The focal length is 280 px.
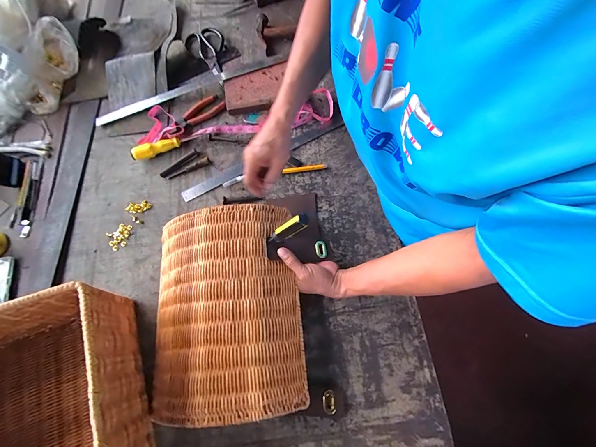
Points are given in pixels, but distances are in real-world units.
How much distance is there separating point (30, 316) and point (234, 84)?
23.38 inches

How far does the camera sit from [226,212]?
47.7cm

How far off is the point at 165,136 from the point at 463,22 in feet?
2.00

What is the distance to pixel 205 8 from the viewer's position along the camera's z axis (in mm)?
821

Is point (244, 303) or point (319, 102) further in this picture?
point (319, 102)

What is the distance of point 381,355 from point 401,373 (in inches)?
1.62

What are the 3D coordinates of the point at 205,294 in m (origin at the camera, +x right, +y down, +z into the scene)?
(-0.143, 0.110, 0.429)

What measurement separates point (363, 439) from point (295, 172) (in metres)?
0.50

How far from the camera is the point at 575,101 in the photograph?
151 mm

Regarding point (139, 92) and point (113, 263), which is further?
point (139, 92)

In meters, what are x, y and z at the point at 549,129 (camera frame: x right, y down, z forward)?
(0.152, -0.057, 0.166)

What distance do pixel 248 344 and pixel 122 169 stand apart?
0.49m

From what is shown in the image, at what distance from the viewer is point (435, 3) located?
7.58 inches

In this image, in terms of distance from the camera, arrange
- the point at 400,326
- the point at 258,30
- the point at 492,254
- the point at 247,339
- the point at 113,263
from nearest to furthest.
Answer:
the point at 492,254, the point at 247,339, the point at 400,326, the point at 113,263, the point at 258,30

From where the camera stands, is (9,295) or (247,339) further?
(9,295)

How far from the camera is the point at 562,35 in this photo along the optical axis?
0.472ft

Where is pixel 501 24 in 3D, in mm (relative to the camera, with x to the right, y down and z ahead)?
(119, -117, 161)

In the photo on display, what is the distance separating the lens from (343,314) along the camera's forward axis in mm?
497

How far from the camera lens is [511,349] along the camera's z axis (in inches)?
49.26

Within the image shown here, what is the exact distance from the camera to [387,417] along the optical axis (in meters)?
0.44

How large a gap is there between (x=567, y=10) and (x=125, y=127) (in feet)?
2.50

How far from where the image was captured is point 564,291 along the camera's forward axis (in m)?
0.23

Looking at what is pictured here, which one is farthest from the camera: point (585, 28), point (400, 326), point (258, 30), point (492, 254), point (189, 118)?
point (258, 30)
